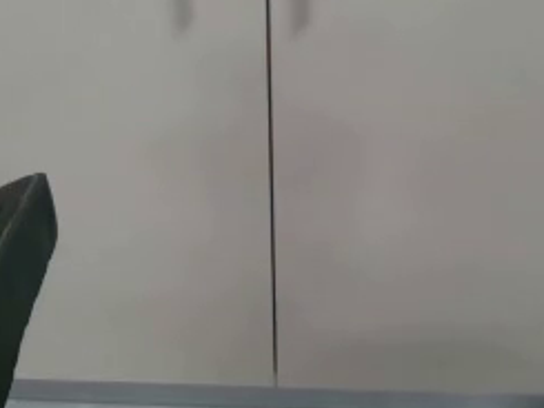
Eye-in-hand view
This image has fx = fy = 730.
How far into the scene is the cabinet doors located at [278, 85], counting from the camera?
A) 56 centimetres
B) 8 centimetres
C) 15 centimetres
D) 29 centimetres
A
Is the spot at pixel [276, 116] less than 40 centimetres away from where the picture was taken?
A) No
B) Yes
A
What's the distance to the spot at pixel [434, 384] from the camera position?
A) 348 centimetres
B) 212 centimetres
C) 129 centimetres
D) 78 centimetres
D
